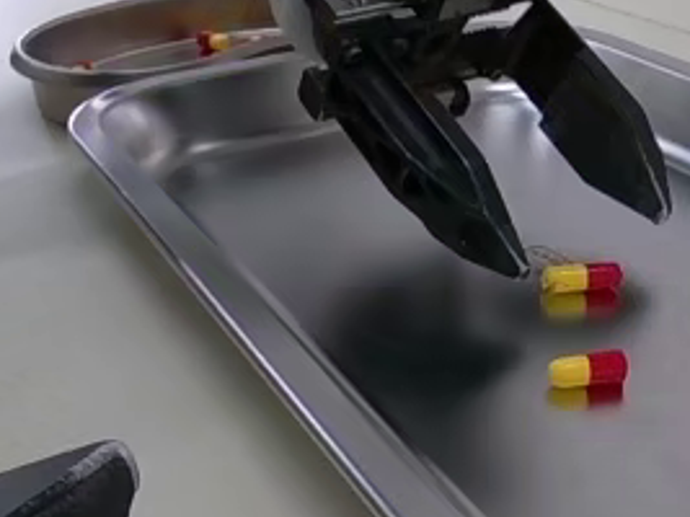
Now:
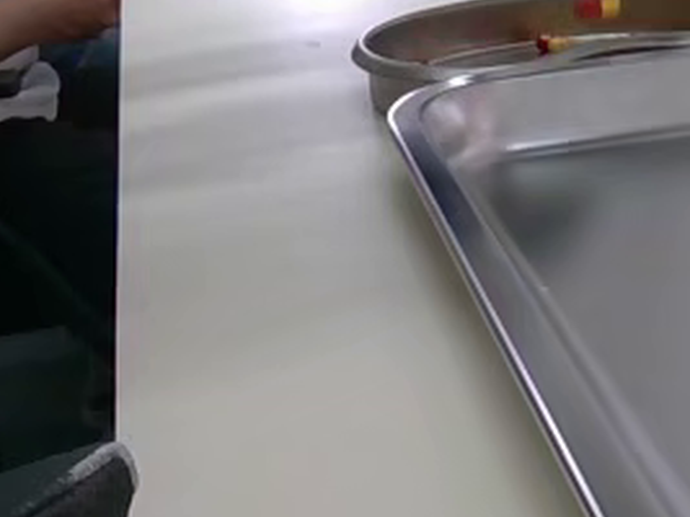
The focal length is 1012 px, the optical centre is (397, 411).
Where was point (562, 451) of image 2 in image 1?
[321, 436]
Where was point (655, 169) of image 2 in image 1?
[338, 160]
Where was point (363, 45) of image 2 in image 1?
[20, 50]
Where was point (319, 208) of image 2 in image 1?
[8, 225]
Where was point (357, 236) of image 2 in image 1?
[58, 251]
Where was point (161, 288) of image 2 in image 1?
out of view
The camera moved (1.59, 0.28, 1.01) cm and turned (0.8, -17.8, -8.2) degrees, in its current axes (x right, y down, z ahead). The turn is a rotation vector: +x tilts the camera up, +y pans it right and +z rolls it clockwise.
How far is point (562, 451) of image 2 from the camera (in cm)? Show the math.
Match in image 1: (321, 436)
Lens distortion: small
Without the rotation = (321, 436) rotated by (-0.8, 17.8, 8.2) degrees = (635, 463)
Disparity in x = 635 - 562 = 73 px
Pixels from centre = 635 - 397 = 238 px
Depth = (focal length * move right - pixels from centre * move ahead) / disparity = (1012 * 1.59 - 238 * 1.01) / 73 = (1609.08 - 240.38) / 73 = 1368.7 / 73 = 18.7 cm
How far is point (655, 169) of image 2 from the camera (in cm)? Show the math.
Match in image 1: (338, 160)
Lens distortion: small
Without the rotation = (338, 160) rotated by (-0.8, 17.8, 8.2) degrees = (694, 183)
Disparity in x = 694 - 655 = 39 px
Pixels from centre = 694 - 397 = 297 px
Depth = (focal length * move right - pixels from centre * move ahead) / disparity = (1012 * 1.59 - 297 * 1.01) / 39 = (1609.08 - 299.97) / 39 = 1309.11 / 39 = 33.6 cm
